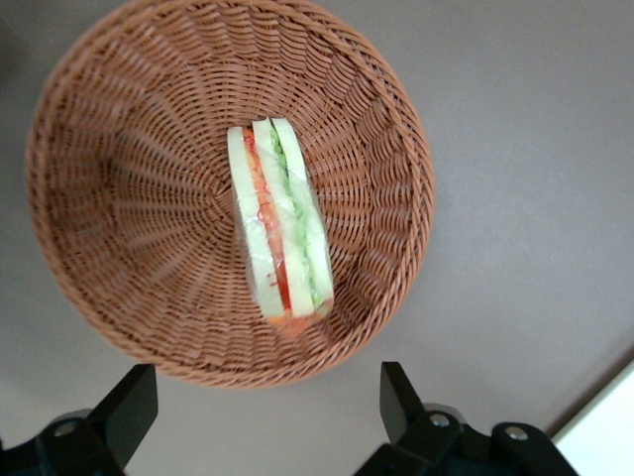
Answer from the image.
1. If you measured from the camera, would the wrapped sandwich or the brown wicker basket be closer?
wrapped sandwich
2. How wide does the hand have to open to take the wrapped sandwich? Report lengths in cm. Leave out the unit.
5.0
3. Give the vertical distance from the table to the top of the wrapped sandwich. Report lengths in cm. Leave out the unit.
11.7
